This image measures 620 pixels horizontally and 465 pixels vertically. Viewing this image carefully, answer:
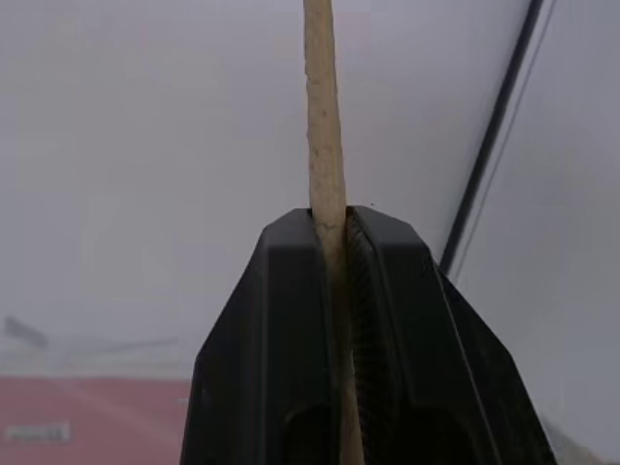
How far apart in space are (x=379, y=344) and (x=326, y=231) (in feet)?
0.086

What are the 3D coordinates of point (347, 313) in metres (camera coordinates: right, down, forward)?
(0.005, 0.011, 0.086)

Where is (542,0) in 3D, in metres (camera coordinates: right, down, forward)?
(0.255, -0.255, 0.648)

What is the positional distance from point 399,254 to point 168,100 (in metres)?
0.506

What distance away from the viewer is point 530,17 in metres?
0.654

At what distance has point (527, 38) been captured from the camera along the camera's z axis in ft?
2.173

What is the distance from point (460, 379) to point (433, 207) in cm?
66.1

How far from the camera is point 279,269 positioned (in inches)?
2.88

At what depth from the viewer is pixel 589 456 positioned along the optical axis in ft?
2.559

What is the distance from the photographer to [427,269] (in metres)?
0.074

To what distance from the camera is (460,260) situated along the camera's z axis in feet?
2.457

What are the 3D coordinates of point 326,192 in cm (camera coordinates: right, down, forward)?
(0.2, -0.6, 9.3)

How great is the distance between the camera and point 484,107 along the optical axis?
0.683 m

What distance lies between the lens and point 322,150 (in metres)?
0.096

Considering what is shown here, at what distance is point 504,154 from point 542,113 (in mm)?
65

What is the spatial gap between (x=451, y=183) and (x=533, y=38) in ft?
0.608

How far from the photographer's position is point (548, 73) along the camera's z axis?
2.250 feet
